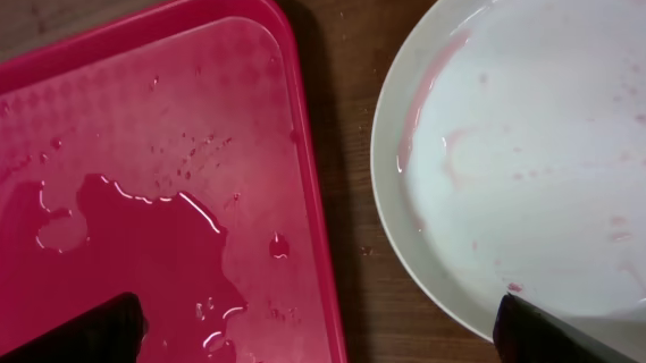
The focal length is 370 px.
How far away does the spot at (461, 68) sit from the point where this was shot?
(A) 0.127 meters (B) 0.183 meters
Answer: (B) 0.183 meters
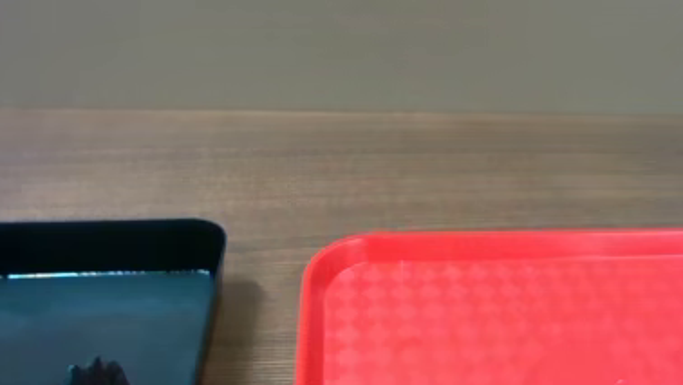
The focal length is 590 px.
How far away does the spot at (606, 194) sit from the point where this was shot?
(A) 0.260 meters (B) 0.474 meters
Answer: (B) 0.474 meters
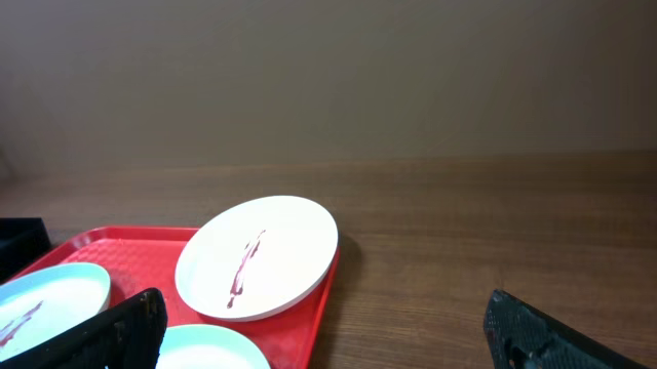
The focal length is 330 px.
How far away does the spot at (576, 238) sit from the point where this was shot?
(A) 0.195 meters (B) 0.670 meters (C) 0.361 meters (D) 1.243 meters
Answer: (C) 0.361 meters
